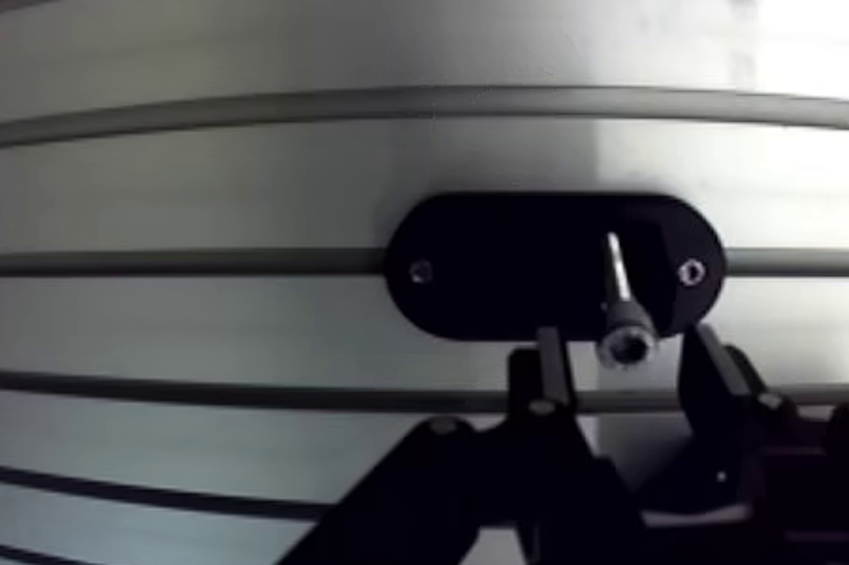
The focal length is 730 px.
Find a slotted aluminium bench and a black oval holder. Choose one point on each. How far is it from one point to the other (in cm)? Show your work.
Slotted aluminium bench: at (176, 170), depth ≈ 21.9 cm
Black oval holder: at (496, 268), depth ≈ 21.7 cm
Offset in the image plane ≈ 11.0 cm
Depth offset = 21.9 - 21.7 = 0.2 cm
Total distance = √(offset in the image plane² + depth offset²) = √(11.0² + 0.2²) = 11.0 cm
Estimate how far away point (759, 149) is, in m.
0.213
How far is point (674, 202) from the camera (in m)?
0.211
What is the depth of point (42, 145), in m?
0.216
